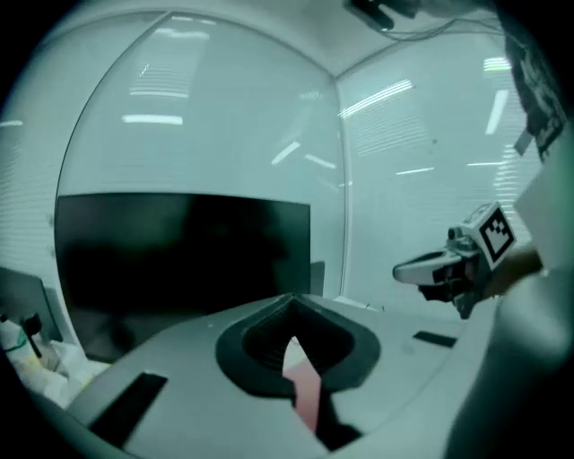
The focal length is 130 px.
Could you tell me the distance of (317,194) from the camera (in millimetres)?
626

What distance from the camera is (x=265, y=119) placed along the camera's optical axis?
45.6 centimetres

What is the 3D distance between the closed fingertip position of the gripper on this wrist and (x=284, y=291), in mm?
227

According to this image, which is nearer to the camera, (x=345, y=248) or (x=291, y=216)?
(x=291, y=216)

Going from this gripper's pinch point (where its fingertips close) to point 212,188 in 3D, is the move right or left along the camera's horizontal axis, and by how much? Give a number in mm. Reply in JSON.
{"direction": "left", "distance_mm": 244}

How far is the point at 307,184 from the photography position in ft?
1.919

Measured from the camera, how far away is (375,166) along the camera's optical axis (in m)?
0.609

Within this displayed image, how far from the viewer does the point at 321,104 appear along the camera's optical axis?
63.5 centimetres

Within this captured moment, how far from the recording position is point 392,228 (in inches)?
21.85

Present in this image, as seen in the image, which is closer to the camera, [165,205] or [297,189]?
[165,205]

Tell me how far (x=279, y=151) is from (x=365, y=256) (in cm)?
66.9

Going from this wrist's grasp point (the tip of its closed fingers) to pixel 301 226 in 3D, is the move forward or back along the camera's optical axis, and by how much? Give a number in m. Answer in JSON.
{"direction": "forward", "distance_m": 0.231}

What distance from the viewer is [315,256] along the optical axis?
0.626 m

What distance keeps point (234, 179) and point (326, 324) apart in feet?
1.492

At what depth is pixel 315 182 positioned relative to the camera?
61.3cm

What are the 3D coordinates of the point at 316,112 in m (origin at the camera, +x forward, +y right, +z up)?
(0.609, 0.152, 0.650)

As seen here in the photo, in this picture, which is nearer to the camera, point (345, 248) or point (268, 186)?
point (268, 186)

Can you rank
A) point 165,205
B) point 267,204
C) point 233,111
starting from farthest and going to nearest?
point 233,111, point 267,204, point 165,205

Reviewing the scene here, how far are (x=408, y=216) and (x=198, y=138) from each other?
870 millimetres

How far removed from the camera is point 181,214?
0.670 ft

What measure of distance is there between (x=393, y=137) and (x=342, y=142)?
311 mm

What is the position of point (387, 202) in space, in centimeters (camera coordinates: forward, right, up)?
(57.0, 48.4, 13.2)

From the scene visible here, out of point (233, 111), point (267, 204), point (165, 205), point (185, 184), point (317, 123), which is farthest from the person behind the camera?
point (317, 123)

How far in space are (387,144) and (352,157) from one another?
0.724 ft

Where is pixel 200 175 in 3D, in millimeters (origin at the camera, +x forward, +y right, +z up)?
(352, -267, 163)

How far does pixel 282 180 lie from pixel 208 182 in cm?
26.7

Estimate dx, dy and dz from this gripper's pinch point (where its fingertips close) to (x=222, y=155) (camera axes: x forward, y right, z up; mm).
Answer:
(274, -222, 293)
